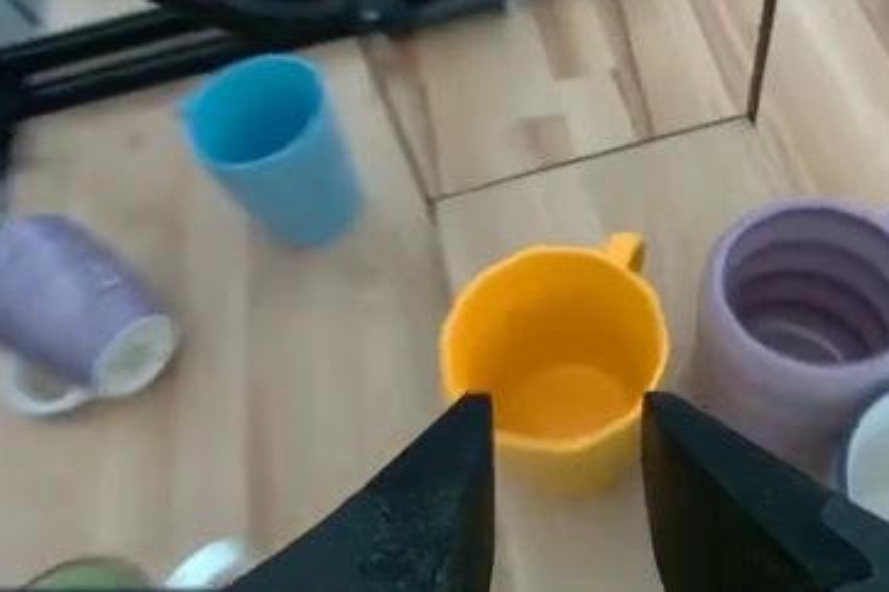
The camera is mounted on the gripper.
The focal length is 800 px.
The orange mug at pixel (557, 360) lies ahead of the gripper tips, along the gripper axis, by 26.5cm.
